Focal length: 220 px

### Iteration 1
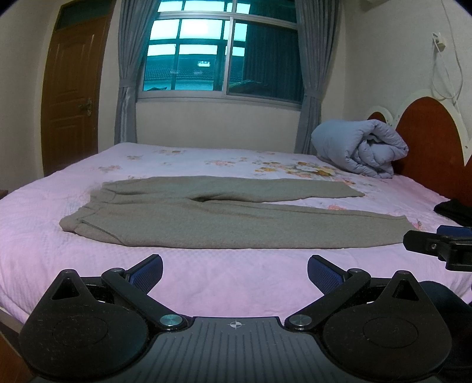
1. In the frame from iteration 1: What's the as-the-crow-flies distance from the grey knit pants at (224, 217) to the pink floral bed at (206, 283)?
0.21 metres

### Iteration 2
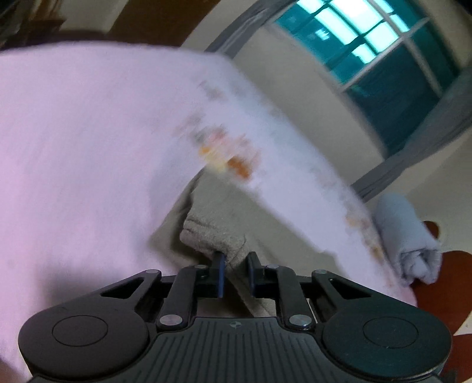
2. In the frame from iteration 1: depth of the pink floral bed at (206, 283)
0.28 metres
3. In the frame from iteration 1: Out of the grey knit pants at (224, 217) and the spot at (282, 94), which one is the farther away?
the spot at (282, 94)
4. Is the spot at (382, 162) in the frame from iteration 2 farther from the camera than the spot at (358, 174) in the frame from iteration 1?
yep
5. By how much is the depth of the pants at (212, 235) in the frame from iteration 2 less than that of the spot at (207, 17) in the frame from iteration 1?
1.44 metres
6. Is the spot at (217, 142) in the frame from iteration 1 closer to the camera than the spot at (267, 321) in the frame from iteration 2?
nope
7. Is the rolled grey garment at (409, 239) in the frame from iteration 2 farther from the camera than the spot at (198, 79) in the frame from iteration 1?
nope
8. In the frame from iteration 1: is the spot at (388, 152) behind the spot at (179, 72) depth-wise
nope
